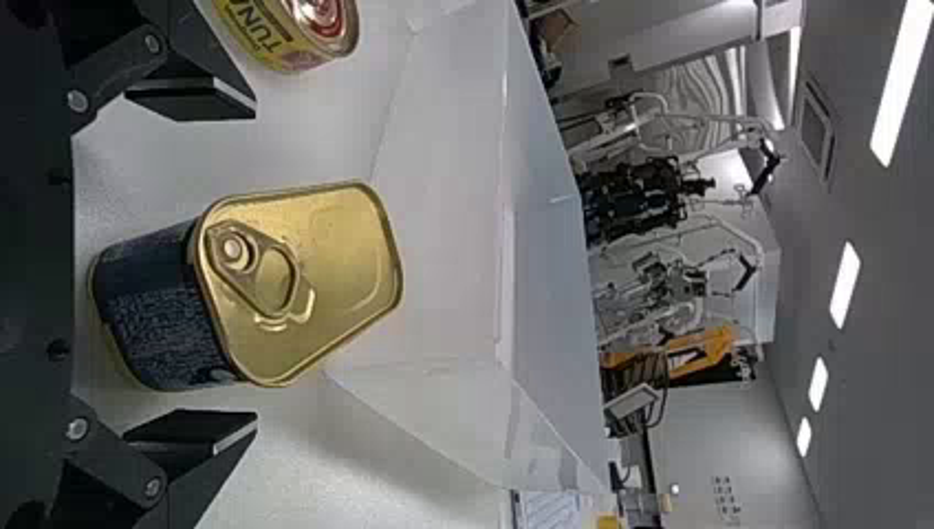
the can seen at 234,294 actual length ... 4 inches
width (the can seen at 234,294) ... 2 inches
